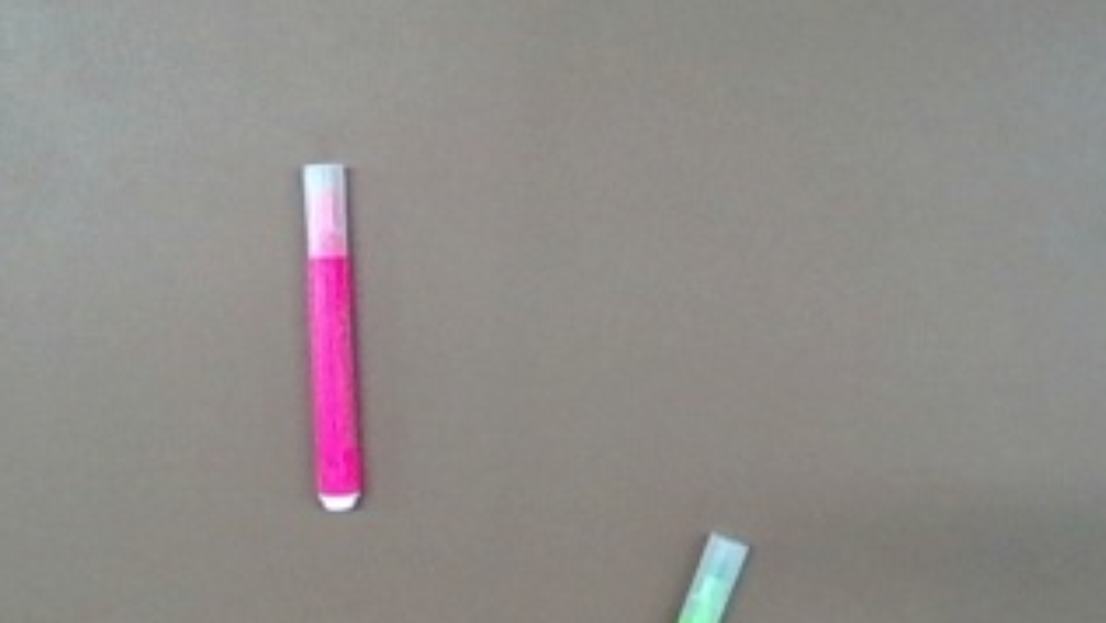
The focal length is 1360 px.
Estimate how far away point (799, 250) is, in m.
0.516
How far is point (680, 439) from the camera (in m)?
0.525
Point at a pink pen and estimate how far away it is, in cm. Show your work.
Location: (323, 183)
Edge pixels: (323, 165), (341, 508)
Size in the image = sqrt((341 - 323)^2 + (508 - 165)^2) = 343 px
Actual size: about 13.1 cm
Distance from the camera = focal length * actual size / size in the image = 1360 * 13.1 / 343 = 51.9 cm
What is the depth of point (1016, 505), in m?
0.524
